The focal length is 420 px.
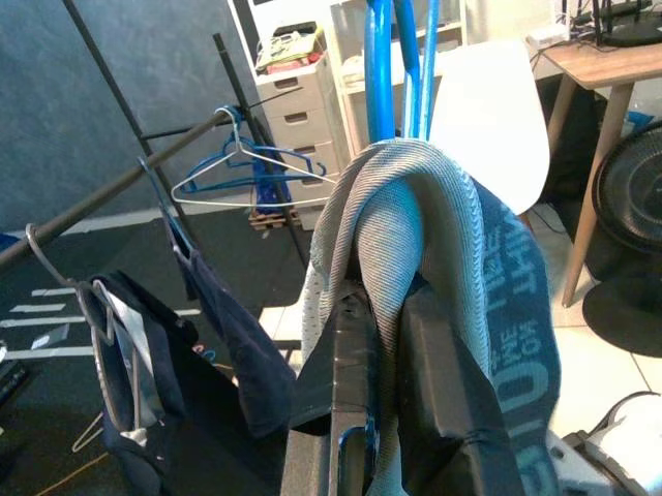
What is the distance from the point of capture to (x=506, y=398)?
4.75 inches

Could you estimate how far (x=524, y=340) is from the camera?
0.118 m

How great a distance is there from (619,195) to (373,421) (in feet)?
3.709

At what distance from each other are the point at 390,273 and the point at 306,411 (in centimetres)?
3.2

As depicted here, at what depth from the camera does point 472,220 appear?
0.302ft

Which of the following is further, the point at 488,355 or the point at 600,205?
the point at 600,205

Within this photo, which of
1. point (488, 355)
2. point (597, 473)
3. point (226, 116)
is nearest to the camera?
point (488, 355)

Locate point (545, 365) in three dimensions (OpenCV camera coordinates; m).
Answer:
(0.061, 0.035, 0.121)

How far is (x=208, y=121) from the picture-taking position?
2.663 feet

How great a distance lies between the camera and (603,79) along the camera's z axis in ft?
2.989

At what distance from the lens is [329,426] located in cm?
6.3

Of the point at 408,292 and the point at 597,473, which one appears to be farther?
the point at 597,473

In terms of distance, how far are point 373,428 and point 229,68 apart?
2.907 feet

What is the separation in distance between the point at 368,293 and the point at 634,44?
1.242 m

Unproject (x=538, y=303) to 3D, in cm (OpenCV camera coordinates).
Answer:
(5.7, 1.6, 11.6)

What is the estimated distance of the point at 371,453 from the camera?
0.202 ft

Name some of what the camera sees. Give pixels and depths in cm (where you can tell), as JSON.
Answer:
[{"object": "black rack rail", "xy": [125, 186], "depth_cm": 57.1}, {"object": "blue hanger", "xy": [380, 64]}]

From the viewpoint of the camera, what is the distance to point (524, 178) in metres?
1.101
